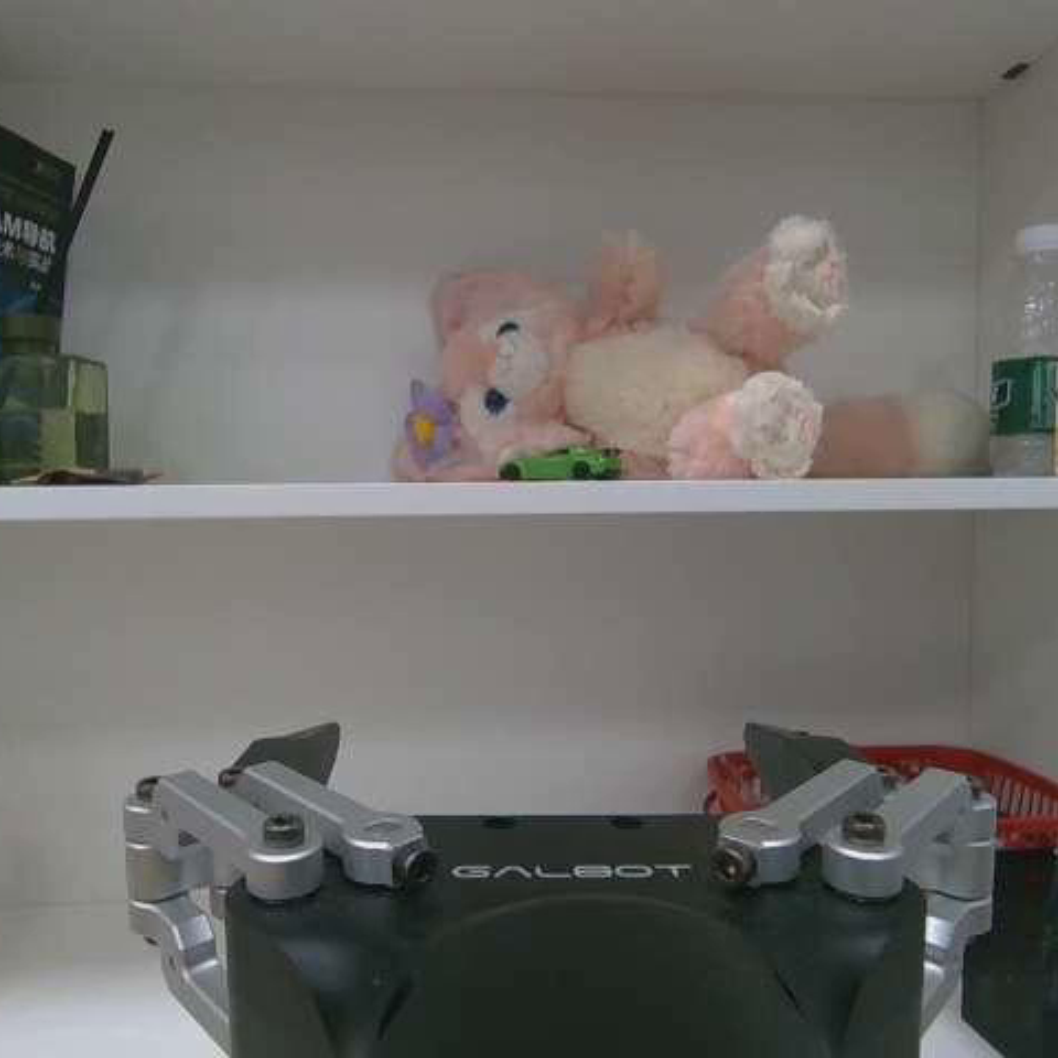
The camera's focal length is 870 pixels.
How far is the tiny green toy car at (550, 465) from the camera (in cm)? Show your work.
Physical size ≈ 7.5 cm
Opposite edges: (505, 465), (620, 465)
Apparent size = 620 - 505 = 115 px
Distance from the camera = focal length × physical size / apparent size = 870 × 7.5 / 115 = 56.7 cm
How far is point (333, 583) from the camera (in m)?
0.720
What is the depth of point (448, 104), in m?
0.700
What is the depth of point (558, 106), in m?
0.706
